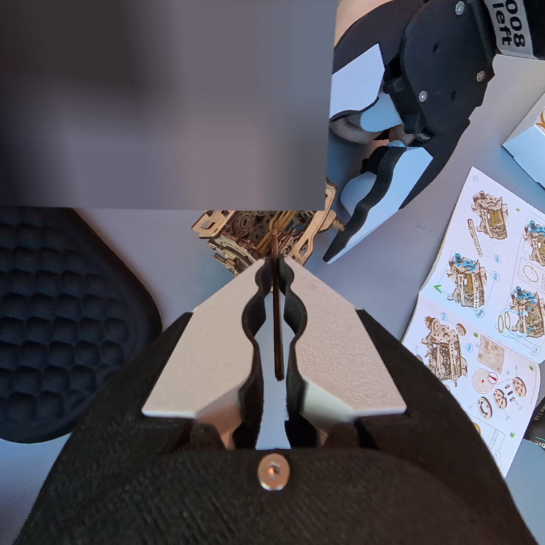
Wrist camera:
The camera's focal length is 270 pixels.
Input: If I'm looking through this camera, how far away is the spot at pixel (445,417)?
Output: Depth: 6.1 cm.
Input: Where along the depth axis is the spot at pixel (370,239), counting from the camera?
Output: Maybe 25.3 cm.
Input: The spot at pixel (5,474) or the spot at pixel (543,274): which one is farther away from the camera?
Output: The spot at pixel (543,274) sits farther back.
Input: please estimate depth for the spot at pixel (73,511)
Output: The spot at pixel (73,511) sits about 4.8 cm away.
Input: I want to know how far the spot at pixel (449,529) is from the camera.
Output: I'd say 4.1 cm.
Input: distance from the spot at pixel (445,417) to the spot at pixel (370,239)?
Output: Around 20.9 cm, point to point.
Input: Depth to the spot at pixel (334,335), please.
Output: Looks like 8.4 cm.
